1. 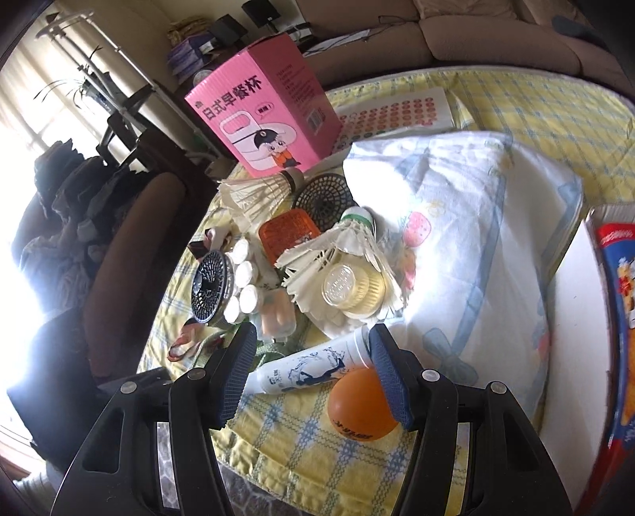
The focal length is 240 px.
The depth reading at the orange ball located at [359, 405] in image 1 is 0.095 m.
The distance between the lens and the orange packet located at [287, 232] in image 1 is 0.193 m.
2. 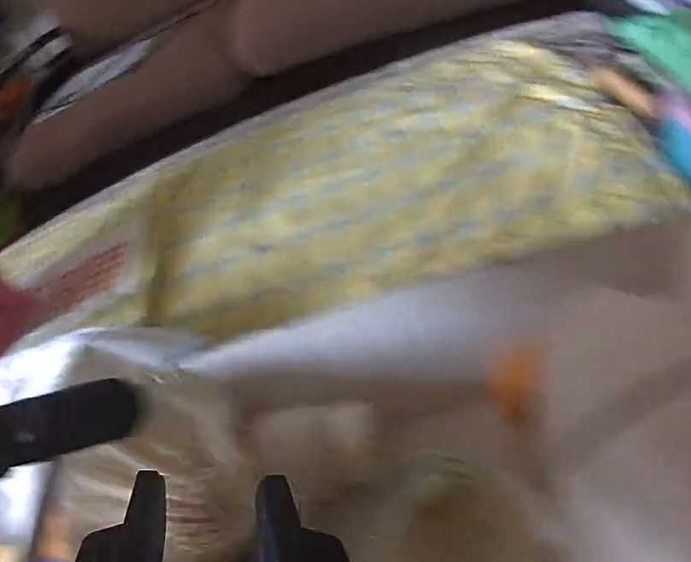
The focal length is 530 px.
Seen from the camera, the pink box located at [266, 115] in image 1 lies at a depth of 0.203 m.
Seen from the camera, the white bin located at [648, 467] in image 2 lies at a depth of 0.120 m.
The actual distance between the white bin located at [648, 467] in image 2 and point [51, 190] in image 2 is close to 1.245 m.
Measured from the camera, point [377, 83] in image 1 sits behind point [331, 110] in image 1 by 0.055 m.
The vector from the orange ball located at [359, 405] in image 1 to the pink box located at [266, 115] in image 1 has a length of 0.242 m.
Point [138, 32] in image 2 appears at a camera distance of 1.348 m.
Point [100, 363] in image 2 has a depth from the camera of 0.287 m.
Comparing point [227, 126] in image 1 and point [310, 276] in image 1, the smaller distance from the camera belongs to point [310, 276] in image 1.
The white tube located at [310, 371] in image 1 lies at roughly 0.128 m from the camera.
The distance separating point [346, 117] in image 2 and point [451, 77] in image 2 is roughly 0.109 m.
